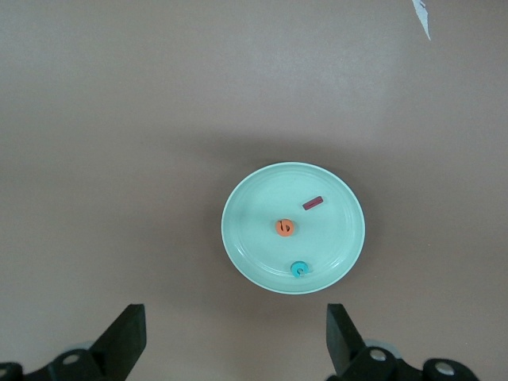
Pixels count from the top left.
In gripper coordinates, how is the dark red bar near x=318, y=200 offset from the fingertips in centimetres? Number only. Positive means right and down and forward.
[9.6, -3.0, 26.5]
